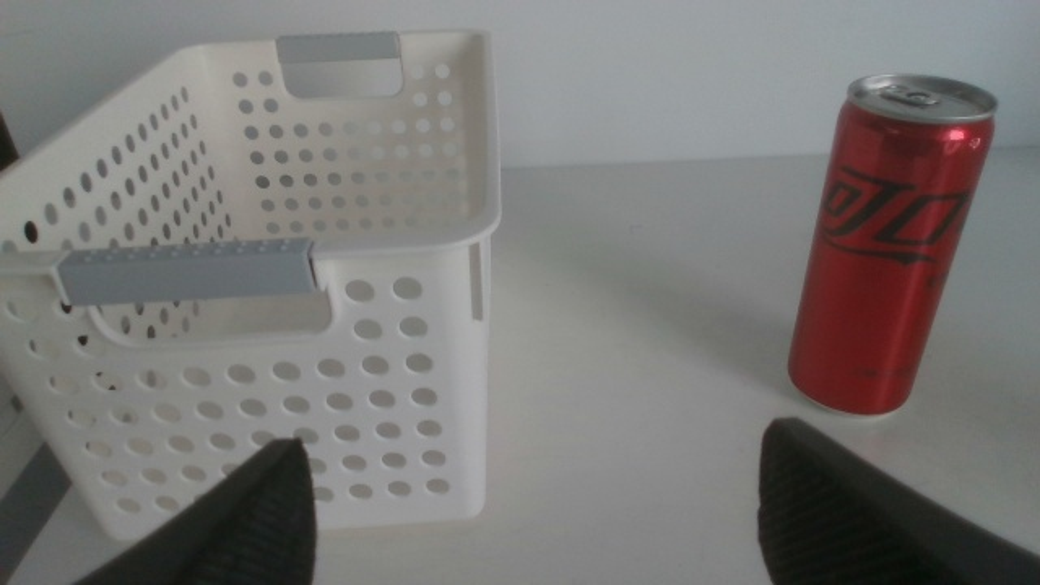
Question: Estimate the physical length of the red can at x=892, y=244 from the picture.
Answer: 14.9 centimeters

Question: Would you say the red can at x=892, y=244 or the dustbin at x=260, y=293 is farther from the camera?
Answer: the red can

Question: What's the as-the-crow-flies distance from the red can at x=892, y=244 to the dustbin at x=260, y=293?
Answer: 23.4 centimeters

